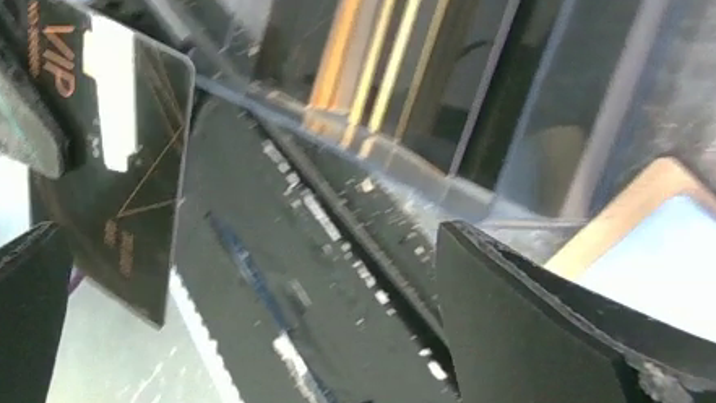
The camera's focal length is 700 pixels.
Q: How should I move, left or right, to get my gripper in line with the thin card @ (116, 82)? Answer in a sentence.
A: Horizontally, the thin card @ (116, 82) is offset from the gripper to the left.
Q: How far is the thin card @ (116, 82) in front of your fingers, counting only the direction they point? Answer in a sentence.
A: Measured along the approach axis, the fingertips are short of the thin card @ (116, 82) by 3.3 cm.
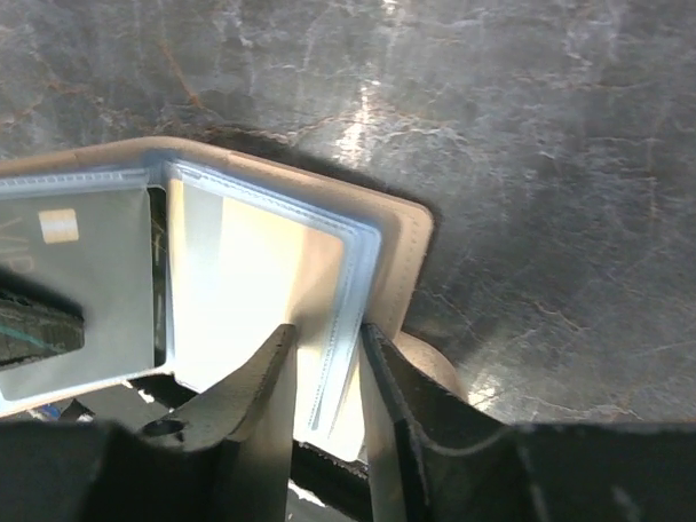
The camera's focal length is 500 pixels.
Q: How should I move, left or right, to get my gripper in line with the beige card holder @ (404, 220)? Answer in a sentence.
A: Horizontally, the beige card holder @ (404, 220) is offset from the gripper to the right.
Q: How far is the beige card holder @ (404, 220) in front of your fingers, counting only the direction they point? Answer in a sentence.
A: Measured along the approach axis, the fingertips are short of the beige card holder @ (404, 220) by 1.3 cm.
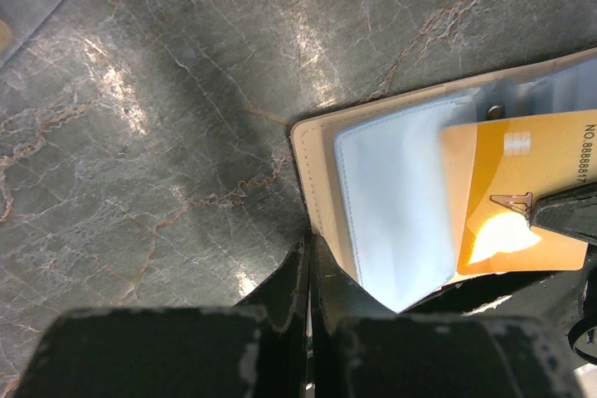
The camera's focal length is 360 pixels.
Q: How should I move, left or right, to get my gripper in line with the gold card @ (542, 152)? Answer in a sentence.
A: Horizontally, the gold card @ (542, 152) is offset from the gripper to the right.
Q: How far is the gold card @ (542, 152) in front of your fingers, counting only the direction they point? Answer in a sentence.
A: Measured along the approach axis, the fingertips are short of the gold card @ (542, 152) by 1.3 cm.
